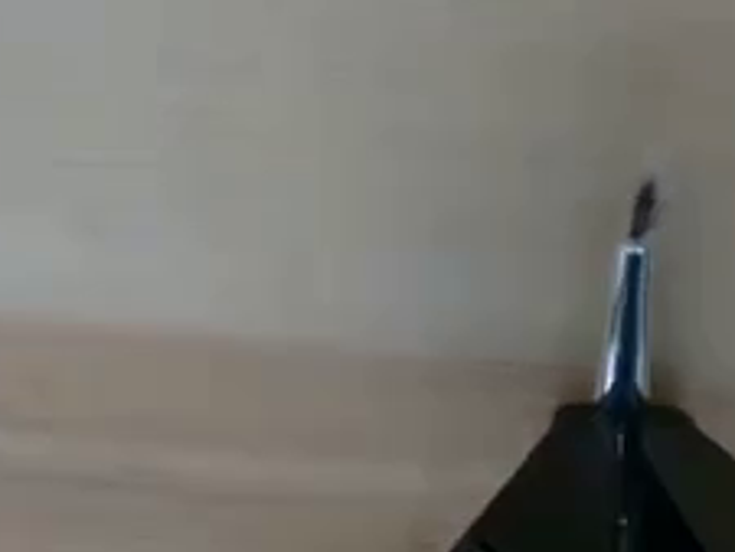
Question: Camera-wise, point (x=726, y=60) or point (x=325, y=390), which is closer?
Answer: point (x=726, y=60)

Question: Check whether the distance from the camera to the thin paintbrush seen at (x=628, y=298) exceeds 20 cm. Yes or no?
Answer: No

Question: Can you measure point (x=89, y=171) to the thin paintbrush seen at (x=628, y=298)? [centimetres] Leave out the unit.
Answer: 5.6

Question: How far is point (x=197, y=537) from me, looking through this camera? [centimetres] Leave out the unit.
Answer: 12.7

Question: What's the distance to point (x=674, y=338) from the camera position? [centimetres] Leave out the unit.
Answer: 10.5

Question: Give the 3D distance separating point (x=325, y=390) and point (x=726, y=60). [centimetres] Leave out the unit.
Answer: 5.4

